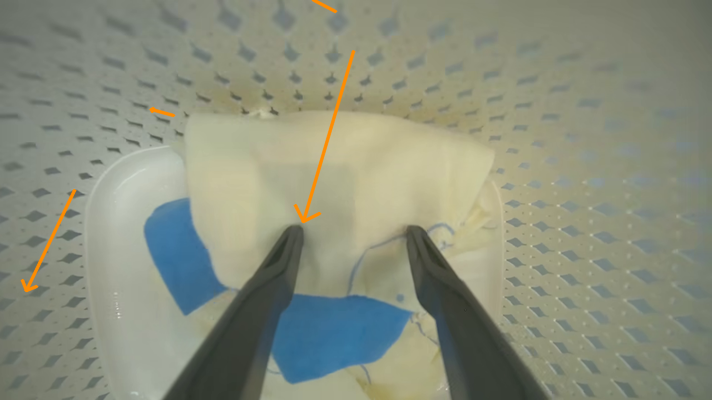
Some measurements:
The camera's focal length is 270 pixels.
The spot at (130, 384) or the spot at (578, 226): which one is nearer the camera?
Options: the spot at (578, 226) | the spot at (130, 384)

the spot at (578, 226)

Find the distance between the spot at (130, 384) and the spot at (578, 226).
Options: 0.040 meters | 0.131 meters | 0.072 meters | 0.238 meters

0.238 meters

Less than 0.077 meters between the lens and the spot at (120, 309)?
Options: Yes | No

No

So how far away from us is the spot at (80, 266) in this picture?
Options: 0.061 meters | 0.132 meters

0.132 meters

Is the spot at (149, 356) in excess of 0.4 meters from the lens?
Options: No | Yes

No

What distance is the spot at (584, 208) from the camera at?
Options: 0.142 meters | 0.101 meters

0.101 meters

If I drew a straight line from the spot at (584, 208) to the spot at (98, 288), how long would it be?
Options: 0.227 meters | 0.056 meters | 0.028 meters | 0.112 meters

0.227 meters

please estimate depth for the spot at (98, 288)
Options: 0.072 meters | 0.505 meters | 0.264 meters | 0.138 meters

0.138 meters

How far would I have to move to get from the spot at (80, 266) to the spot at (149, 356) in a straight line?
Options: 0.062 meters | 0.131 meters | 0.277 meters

0.062 meters

